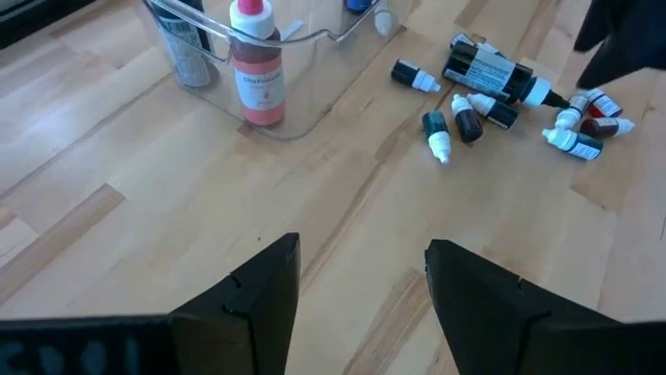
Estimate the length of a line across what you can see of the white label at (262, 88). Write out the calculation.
Actual size: about 3.4 cm
Edge pixels: (238, 90), (283, 87)
Apparent size = sqrt((283 - 238)^2 + (90 - 87)^2) = 45 px
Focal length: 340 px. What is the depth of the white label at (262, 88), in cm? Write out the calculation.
Depth = focal length * actual size / apparent size = 340 * 3.4 / 45 = 25.7 cm
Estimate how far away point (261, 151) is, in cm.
27.9
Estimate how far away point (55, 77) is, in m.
0.30
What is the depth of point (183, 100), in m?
0.30
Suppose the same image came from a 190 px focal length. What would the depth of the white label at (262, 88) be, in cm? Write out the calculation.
Depth = focal length * actual size / apparent size = 190 * 3.4 / 45 = 14.4 cm
